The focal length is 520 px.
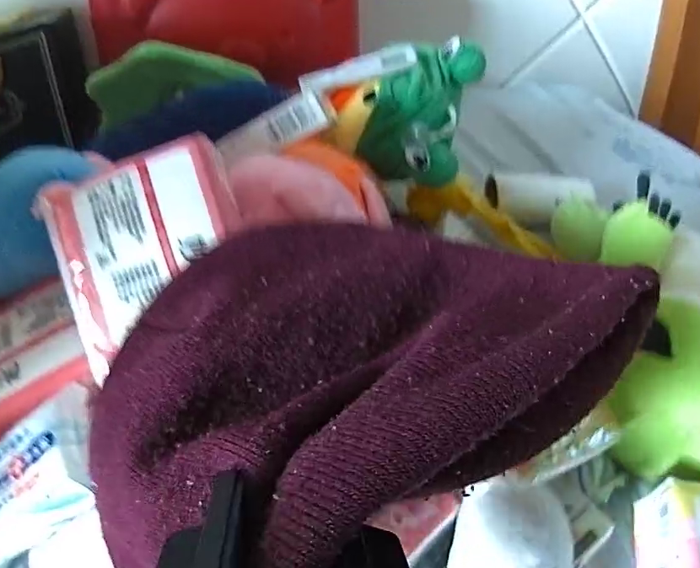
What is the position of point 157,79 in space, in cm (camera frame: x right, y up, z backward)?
(-16.8, 19.2, -42.7)

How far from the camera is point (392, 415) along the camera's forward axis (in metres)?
0.095

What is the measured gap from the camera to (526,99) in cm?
72.0

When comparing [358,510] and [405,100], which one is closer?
[358,510]

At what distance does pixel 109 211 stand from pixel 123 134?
0.219 m

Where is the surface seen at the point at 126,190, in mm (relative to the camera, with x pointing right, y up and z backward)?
(-99, 45, -218)

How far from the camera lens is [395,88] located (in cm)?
36.1

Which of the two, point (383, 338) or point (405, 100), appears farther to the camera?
point (405, 100)

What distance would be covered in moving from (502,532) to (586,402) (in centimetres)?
8.2

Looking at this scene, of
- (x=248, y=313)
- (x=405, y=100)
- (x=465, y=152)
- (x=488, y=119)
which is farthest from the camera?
(x=488, y=119)

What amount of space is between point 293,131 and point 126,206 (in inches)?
4.85

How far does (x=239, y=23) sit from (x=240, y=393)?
47.3 centimetres

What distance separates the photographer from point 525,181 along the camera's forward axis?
0.438 meters

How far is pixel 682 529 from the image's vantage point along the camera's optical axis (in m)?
0.194

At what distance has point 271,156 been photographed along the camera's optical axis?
0.300 m

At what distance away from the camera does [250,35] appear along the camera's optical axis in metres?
0.492

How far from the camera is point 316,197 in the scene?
0.282m

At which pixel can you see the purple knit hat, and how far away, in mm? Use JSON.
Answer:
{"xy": [361, 367], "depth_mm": 127}
